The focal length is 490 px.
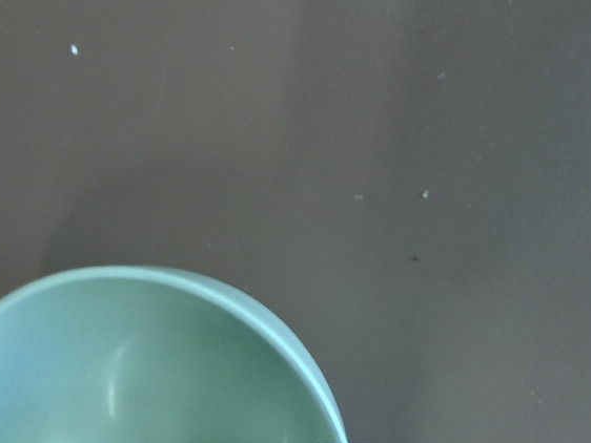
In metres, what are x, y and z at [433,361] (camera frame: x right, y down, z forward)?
(0.058, 0.059, 0.206)

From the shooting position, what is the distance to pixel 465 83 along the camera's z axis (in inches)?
7.56

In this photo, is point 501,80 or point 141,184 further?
point 141,184

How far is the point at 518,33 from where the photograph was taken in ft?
0.61

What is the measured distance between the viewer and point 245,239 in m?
0.21

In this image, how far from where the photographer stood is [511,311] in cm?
19.9

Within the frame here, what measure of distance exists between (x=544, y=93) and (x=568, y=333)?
0.10 m

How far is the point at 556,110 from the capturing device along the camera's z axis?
18.8 cm

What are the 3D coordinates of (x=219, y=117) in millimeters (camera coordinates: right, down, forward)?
(-32, -44, 204)

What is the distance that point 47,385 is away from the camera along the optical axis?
0.19 metres

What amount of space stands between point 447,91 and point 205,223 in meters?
0.12

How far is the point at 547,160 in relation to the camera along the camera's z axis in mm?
191

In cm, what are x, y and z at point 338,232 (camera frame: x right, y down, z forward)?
(1.8, 0.5, 20.4)

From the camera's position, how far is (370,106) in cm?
19.8

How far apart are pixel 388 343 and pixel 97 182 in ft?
0.48

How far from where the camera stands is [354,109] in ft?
0.65

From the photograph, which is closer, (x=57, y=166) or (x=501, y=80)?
(x=501, y=80)

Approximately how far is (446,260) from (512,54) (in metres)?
0.09

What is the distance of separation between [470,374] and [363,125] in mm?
114

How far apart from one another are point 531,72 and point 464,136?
0.116 feet
